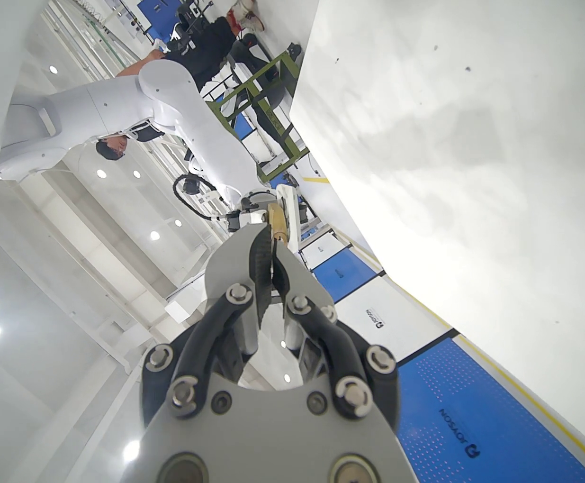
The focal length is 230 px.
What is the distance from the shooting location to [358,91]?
279 millimetres

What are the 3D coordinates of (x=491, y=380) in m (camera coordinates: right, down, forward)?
(1.564, 1.085, 1.742)

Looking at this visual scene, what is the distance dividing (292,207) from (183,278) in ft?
18.150

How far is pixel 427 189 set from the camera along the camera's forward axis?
28.1 cm

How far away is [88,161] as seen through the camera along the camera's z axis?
12.787 feet

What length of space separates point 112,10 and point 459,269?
6481mm

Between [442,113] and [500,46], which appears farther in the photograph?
[442,113]

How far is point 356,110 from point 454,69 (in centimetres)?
16.7

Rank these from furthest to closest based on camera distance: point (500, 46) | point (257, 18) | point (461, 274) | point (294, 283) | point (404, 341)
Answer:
point (404, 341)
point (257, 18)
point (461, 274)
point (500, 46)
point (294, 283)

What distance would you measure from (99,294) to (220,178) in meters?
4.810

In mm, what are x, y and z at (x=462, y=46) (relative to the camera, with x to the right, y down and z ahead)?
(110, -125, 141)

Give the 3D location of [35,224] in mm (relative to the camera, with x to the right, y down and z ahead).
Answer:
(-4054, -268, 3057)

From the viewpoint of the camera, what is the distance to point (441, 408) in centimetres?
175.9

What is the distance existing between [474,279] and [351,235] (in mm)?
4037

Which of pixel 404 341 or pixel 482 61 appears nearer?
pixel 482 61

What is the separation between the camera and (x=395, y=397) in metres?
0.064

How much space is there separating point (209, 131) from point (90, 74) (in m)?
6.223

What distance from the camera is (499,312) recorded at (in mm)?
297

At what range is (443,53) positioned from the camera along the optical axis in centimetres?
15.6

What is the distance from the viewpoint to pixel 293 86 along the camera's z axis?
1.668 meters

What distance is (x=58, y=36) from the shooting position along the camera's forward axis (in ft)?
11.662

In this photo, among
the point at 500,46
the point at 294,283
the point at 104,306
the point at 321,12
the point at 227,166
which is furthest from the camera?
the point at 104,306
